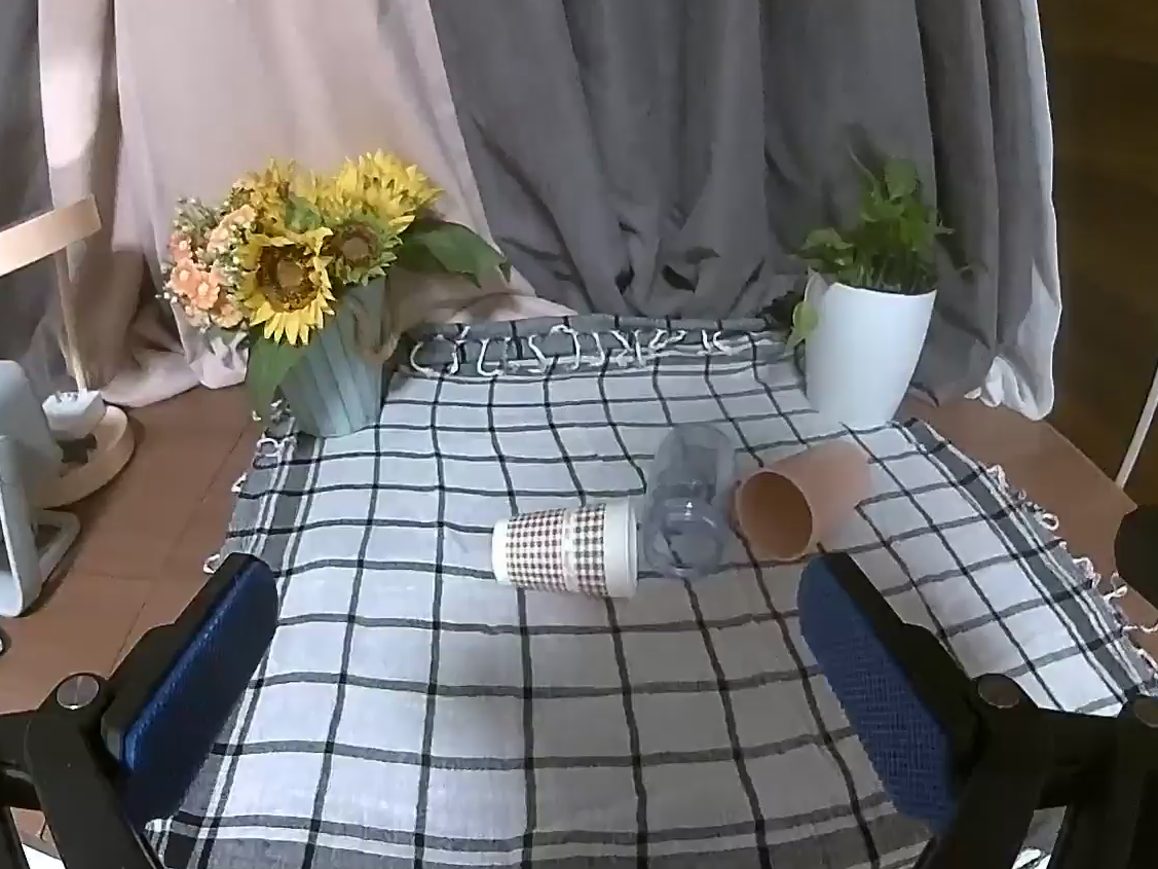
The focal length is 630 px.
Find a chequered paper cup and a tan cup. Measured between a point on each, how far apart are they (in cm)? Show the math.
Chequered paper cup: pixel (582, 551), depth: about 40.2 cm
Tan cup: pixel (815, 477), depth: about 43.4 cm
Offset in the image plane: about 18.2 cm
Depth offset = 43.4 - 40.2 = 3.2 cm
Straight-line distance = sqrt(offset in the image plane^2 + depth offset^2) = sqrt(18.2^2 + 3.2^2) = 18.5 cm
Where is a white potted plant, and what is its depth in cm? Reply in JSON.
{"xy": [872, 287], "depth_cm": 55.8}
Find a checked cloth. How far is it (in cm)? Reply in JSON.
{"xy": [455, 774], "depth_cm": 30.5}
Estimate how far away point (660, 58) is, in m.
0.62
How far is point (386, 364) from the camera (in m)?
0.74
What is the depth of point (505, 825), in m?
0.28
